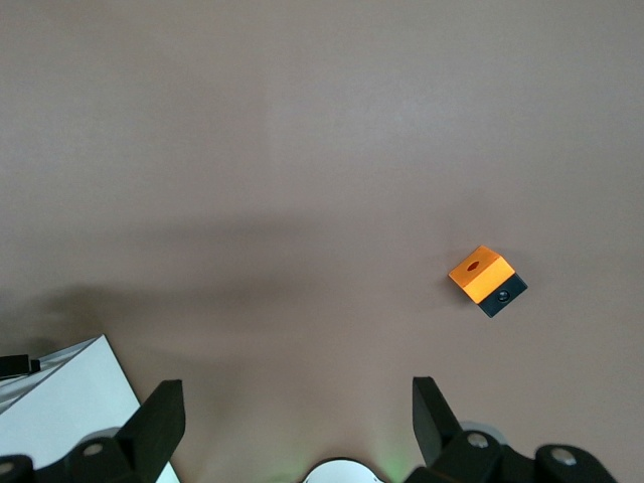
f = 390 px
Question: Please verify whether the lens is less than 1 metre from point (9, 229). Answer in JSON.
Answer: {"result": true}

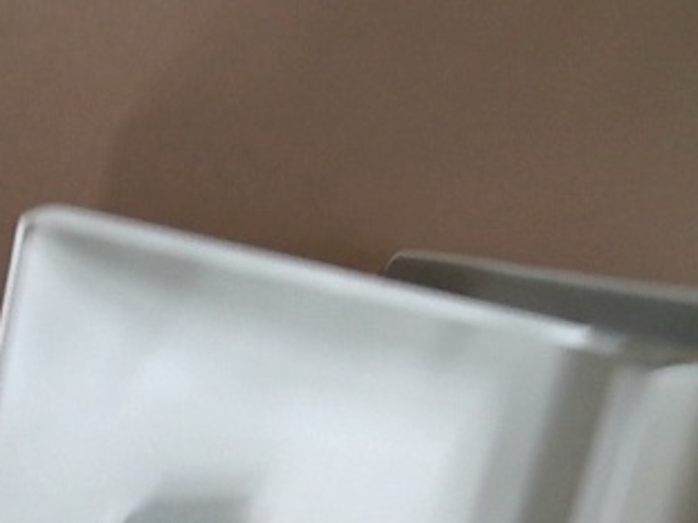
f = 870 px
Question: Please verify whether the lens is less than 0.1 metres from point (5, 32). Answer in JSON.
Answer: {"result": false}

